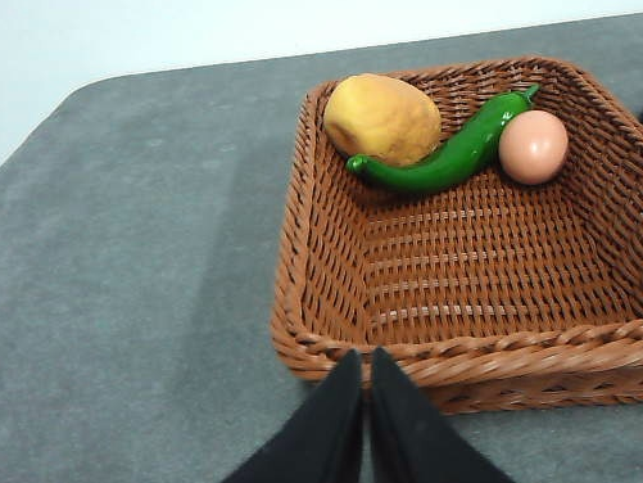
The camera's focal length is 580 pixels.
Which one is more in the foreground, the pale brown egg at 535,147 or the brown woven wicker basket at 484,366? The brown woven wicker basket.
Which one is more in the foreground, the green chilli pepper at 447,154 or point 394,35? The green chilli pepper at 447,154.
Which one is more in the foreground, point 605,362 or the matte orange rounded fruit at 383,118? Point 605,362.
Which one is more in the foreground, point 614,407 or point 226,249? Point 614,407.
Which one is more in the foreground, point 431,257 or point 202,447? Point 202,447.
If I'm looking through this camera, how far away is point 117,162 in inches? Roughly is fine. 20 in.
